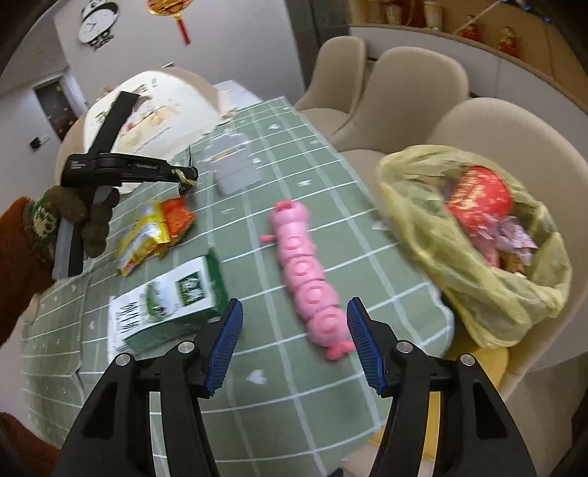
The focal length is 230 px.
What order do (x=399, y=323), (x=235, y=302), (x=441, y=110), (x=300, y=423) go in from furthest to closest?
(x=441, y=110)
(x=399, y=323)
(x=300, y=423)
(x=235, y=302)

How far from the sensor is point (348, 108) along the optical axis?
1.019m

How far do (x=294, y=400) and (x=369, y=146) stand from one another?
944 mm

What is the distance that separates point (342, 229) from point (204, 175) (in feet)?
0.804

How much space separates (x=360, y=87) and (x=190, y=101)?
81.2cm

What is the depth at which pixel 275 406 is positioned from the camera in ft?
0.467

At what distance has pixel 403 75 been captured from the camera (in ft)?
1.754

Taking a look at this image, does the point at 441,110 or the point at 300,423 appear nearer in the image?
the point at 300,423

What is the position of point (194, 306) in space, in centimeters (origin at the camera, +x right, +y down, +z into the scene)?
(-8.4, 5.1, 17.5)

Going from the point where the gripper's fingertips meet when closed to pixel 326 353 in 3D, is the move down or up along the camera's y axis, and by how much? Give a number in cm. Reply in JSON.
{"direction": "down", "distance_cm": 4.2}

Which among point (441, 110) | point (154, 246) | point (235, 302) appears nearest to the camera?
point (235, 302)

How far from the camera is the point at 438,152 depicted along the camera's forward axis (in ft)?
0.710

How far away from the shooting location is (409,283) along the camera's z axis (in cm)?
17.9

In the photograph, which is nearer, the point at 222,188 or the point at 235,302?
the point at 235,302

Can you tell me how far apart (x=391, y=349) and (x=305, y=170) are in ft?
0.843

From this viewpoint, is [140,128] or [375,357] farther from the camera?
[140,128]

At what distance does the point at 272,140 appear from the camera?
1.176 feet

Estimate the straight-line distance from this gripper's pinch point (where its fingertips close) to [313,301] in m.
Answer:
0.037

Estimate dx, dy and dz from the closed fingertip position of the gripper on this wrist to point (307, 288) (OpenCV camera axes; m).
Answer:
(0.009, -0.004, 0.042)

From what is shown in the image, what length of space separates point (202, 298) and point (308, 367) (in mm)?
103

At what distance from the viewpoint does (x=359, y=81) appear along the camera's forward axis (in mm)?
833

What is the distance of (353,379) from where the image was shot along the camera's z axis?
0.144 m

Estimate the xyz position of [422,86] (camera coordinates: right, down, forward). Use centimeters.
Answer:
(40.5, -50.5, 49.8)

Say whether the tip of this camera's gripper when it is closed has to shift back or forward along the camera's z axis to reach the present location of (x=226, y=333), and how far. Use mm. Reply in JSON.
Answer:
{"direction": "back", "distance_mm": 39}

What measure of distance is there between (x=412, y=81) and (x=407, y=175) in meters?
0.614

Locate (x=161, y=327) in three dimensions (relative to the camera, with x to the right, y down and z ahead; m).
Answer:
(-0.118, 0.072, 0.168)

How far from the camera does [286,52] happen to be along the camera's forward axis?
143.6cm
